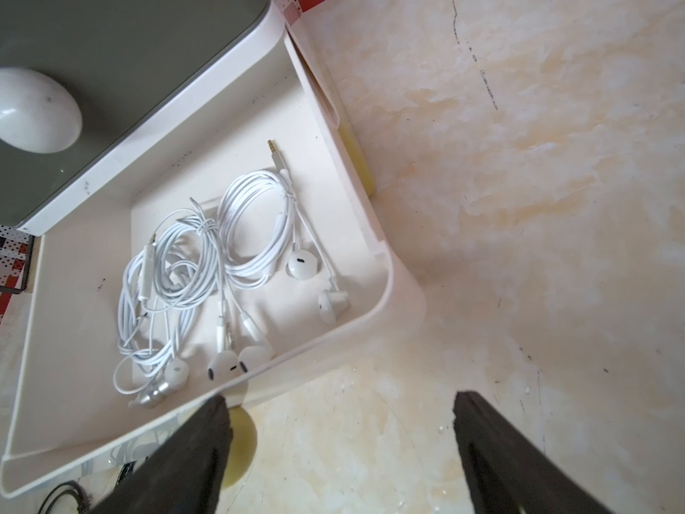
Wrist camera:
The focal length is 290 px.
**Question:** What is the depth value of the open drawer at <388, 285>?
**Answer:** approx. 82 millimeters

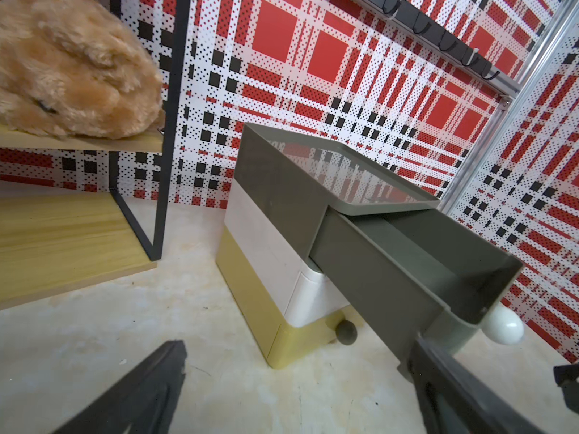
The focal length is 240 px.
**Question:** What is the depth value of the yellow tier at <246, 281>?
**Answer:** approx. 328 millimeters

